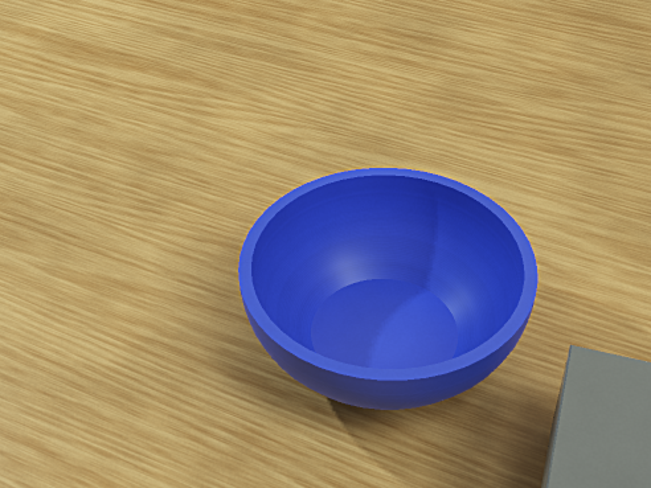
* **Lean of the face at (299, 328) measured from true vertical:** 51°
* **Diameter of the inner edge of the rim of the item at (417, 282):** 3.5 inches
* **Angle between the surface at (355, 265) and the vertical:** 50°
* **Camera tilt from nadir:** 46°
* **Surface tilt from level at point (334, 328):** 0°
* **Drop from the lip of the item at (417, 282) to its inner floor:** 1.4 inches
